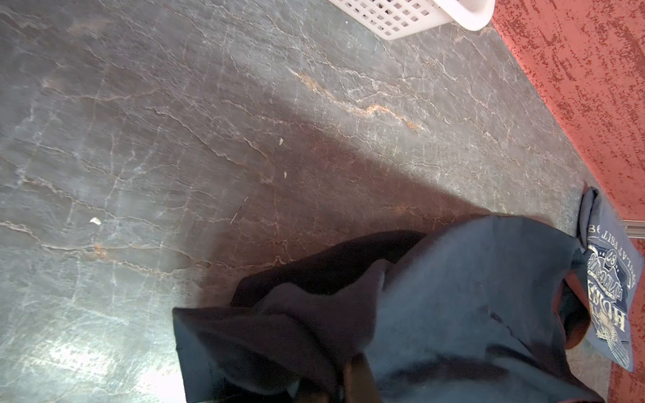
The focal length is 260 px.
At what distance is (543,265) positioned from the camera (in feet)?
1.23

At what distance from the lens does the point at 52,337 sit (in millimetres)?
176

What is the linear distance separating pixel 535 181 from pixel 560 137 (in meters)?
0.14

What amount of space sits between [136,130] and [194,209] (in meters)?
0.07

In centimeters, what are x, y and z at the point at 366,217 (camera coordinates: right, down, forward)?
(4.9, 1.6, 28.2)

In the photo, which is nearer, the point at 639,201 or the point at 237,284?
the point at 237,284

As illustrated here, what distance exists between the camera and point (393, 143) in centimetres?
30.2

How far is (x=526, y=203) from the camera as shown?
428 millimetres

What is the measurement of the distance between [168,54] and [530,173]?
1.799ft

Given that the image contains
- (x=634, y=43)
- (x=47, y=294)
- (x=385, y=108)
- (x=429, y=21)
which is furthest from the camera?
(x=634, y=43)

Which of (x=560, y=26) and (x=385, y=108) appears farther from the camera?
(x=560, y=26)

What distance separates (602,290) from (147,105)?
827mm

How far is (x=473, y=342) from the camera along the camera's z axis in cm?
30.6

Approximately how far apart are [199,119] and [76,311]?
0.482 ft

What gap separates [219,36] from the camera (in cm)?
22.1

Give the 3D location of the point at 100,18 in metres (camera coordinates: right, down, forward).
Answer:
(-0.157, -0.122, 0.187)

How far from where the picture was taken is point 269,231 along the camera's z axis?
0.24 meters

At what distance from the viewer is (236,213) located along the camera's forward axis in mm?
225

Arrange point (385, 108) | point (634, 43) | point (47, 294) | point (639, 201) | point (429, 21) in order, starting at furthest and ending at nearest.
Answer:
point (639, 201) → point (634, 43) → point (385, 108) → point (429, 21) → point (47, 294)

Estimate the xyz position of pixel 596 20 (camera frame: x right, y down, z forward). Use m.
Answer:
(0.407, -0.252, 0.348)

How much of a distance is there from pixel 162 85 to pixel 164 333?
175 millimetres

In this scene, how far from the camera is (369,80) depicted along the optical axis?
28.8 centimetres
